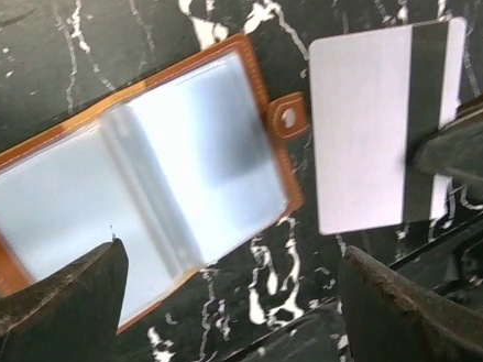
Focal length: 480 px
- If this image were rotated 180 degrees, on which side of the wallet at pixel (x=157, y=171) would the grey credit card at pixel (x=385, y=72) be, right or left?
= left
- Compared with the right side of the image, does the left side show more or less of the grey credit card at pixel (x=385, y=72)?
= less
- If you stood in front of the camera looking at it, would the wallet be on your right?
= yes
